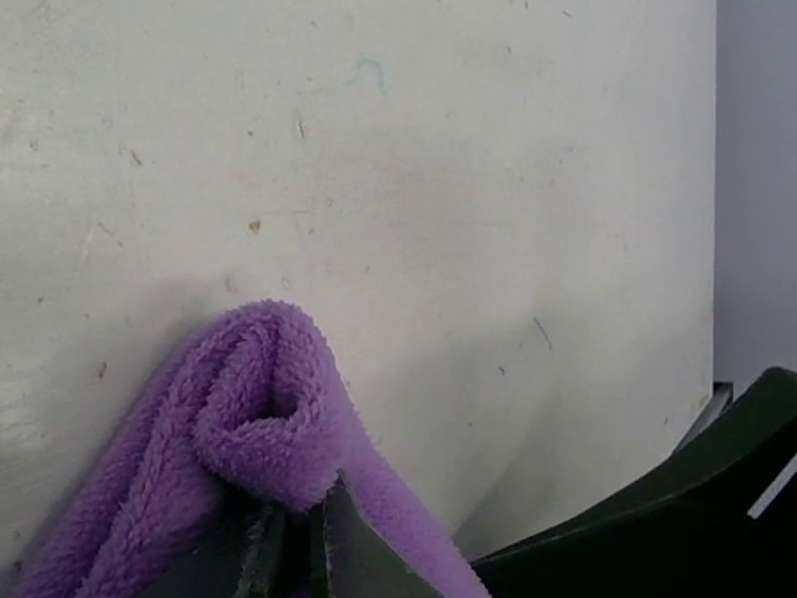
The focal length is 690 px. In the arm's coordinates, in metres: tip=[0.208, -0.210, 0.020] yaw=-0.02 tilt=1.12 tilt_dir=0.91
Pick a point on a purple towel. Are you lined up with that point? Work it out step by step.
Purple towel: at (251, 409)
Spot straight below the gripper: (253, 465)
Offset right in the image ≈ -0.024 m
Offset up in the image ≈ 0.017 m
Image right, in the arm's axes = (cos(yaw), sin(yaw)) = (cos(-0.02), sin(-0.02)) = (1.000, -0.020)
Image up, in the arm's axes = (-sin(yaw), cos(yaw)) = (0.020, 1.000)
Move = offset right × image right + offset up × image up = -0.024 × (1.000, -0.020) + 0.017 × (0.020, 1.000) = (-0.024, 0.017) m
Goal = tip + move = (0.208, -0.210) + (-0.024, 0.017) = (0.184, -0.193) m
Distance to move = √((-0.024)² + 0.017²) = 0.029 m
Lined up (within 0.02 m)? 0.029 ≥ 0.02, so no
